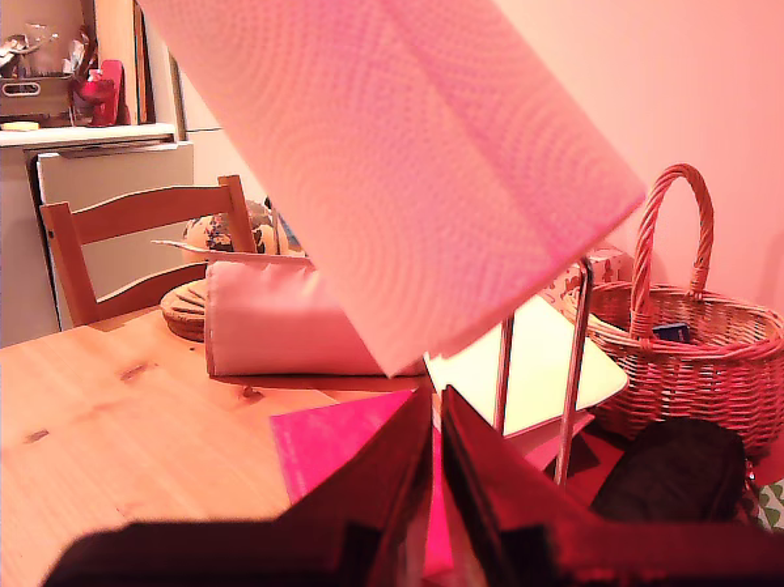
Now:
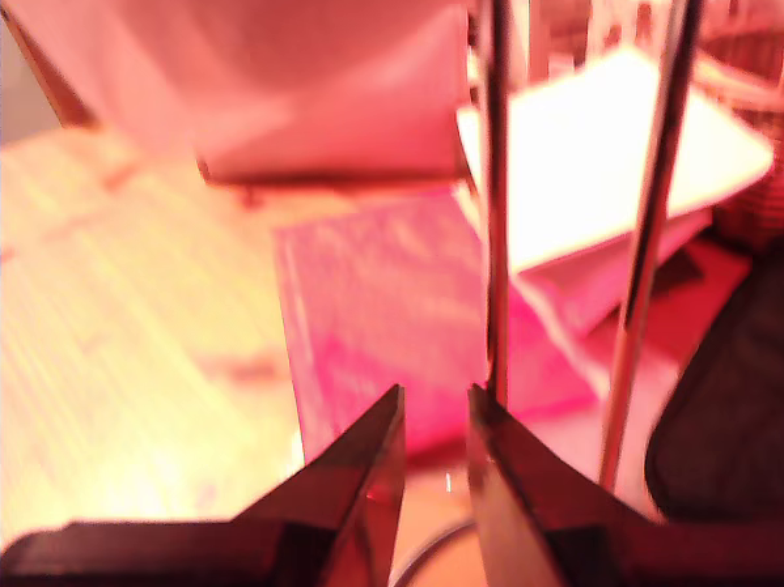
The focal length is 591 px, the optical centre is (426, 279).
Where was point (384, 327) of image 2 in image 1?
hidden
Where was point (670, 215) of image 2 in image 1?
[567, 413]
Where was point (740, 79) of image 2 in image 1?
[607, 323]
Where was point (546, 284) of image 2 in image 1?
hidden
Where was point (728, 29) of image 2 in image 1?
[605, 283]
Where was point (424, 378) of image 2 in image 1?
hidden
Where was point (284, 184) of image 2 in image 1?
[277, 380]
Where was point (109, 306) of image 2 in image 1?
[139, 479]
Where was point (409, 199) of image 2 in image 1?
[379, 394]
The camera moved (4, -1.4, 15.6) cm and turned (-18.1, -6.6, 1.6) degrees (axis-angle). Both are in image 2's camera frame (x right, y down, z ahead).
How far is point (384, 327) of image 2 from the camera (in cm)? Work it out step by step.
In image 1: hidden, so can't triangulate
Depth: about 37.8 cm
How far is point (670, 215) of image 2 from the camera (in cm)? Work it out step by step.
In image 1: (567, 413)
Lens distortion: small
With the camera's turn undone = (567, 413) rotated by (18.1, 6.6, -1.6) degrees = (639, 220)
Shift in x = 639 - 670 = -31 px
Pixels from centre = 639 - 426 = 213 px
Depth = (focal length * move right - pixels from centre * move ahead) / shift = (591 * 4 - 213 * 15.6) / (-31) = (2364 - 3322.8) / (-31) = -958.8 / (-31) = 30.9 cm
